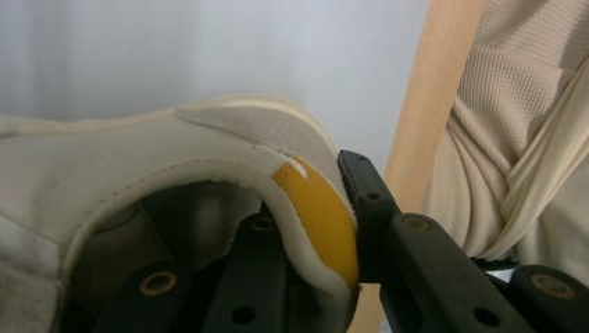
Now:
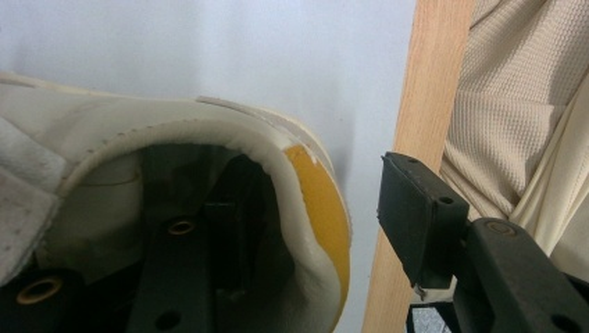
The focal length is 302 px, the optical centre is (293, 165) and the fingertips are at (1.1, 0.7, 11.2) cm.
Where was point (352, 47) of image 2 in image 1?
out of view
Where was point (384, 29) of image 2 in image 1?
out of view
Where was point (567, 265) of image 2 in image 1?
[554, 226]
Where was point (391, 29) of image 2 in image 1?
out of view
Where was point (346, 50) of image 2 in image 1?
out of view
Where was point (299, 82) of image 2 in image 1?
out of view
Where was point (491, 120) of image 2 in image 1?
[502, 77]
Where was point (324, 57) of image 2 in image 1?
out of view
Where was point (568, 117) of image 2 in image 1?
[576, 82]
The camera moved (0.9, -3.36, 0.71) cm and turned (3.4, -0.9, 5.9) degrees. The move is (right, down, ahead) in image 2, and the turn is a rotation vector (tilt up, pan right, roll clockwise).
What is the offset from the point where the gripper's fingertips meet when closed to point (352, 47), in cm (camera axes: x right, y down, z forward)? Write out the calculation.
In image 1: out of view, so can't triangulate
Depth by eye ≈ 12.7 cm
Right of the camera = (x − centre x) × depth / focal length = (352 − 293) × 12.7 / 302 = 2.5 cm
Down from the camera = (y − centre y) × depth / focal length = (47 − 165) × 12.7 / 302 = -5.0 cm
From the fingertips = (right, down, depth) − fingertips = (2.5, -5.0, 12.7) − (1.1, 0.7, 11.2) = (1.4, -5.7, 1.5) cm
Between the fingers? no
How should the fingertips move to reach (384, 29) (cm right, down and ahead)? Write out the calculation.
In image 1: out of view, so can't triangulate
Depth by eye ≈ 12.9 cm
Right of the camera = (x − centre x) × depth / focal length = (384 − 293) × 12.9 / 302 = 3.9 cm
Down from the camera = (y − centre y) × depth / focal length = (29 − 165) × 12.9 / 302 = -5.8 cm
From the fingertips = (right, down, depth) − fingertips = (3.9, -5.8, 12.9) − (1.1, 0.7, 11.2) = (2.8, -6.5, 1.7) cm
Between the fingers? no
